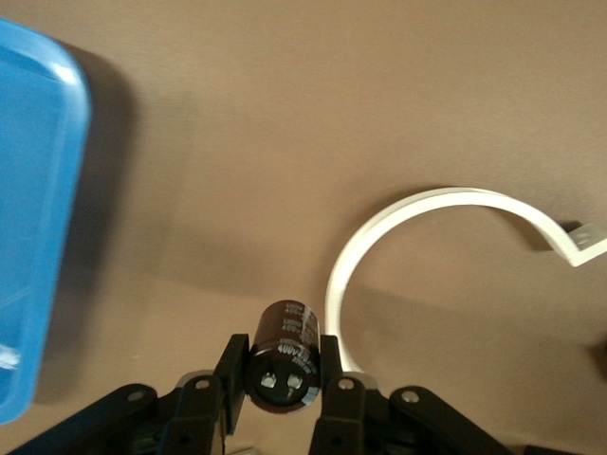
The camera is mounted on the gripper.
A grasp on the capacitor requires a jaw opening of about 3 cm.
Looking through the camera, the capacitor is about 14 cm away.
